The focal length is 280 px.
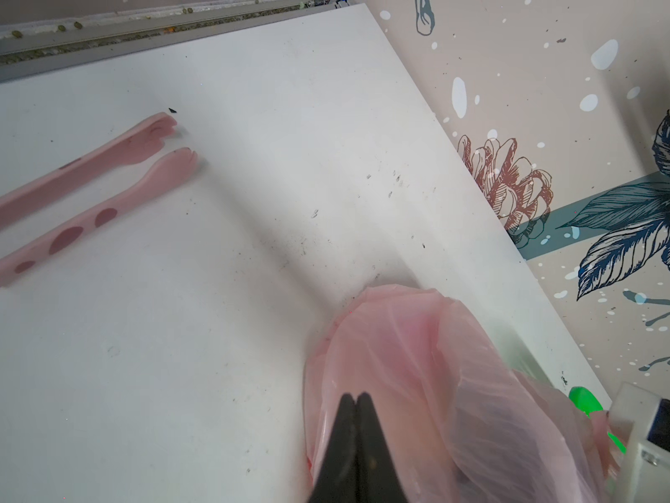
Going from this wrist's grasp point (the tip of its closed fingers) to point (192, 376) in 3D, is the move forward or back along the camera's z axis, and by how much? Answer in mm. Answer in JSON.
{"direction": "forward", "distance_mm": 106}

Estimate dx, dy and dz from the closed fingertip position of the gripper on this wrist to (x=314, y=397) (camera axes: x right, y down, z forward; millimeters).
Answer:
(-22, 66, 148)

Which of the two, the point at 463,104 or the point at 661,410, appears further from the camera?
the point at 463,104

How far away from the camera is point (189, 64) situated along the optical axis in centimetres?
26.2

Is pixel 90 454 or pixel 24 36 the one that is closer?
pixel 90 454

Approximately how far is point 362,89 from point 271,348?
14.08 inches

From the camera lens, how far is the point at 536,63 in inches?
16.69

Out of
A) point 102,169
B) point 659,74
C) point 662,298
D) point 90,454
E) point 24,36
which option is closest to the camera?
point 90,454

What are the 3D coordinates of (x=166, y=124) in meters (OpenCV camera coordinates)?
(-0.117, -0.083, 0.203)

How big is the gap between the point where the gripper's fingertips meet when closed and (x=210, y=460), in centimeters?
15.5

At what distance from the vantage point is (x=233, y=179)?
0.256m

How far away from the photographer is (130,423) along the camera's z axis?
17.8 cm

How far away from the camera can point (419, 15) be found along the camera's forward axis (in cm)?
46.5

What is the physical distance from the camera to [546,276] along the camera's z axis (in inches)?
24.33

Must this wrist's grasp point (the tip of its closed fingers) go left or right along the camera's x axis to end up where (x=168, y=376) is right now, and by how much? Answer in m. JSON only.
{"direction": "left", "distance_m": 0.114}

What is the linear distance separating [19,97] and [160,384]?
191 millimetres

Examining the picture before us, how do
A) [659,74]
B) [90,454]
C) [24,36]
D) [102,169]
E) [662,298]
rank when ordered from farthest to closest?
[662,298] > [659,74] > [24,36] > [102,169] > [90,454]

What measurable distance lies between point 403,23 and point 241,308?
0.527m

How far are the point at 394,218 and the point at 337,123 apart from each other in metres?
0.137

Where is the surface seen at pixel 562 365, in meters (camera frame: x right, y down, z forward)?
(0.488, 0.227, 0.576)

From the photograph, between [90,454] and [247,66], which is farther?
[247,66]

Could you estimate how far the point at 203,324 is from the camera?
21.4 centimetres

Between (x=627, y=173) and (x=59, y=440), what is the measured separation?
73.4cm

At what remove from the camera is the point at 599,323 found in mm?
618

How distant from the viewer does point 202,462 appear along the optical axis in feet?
0.630

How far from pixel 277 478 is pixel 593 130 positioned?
0.622m

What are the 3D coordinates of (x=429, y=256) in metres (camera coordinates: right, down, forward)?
(0.136, 0.006, 0.397)
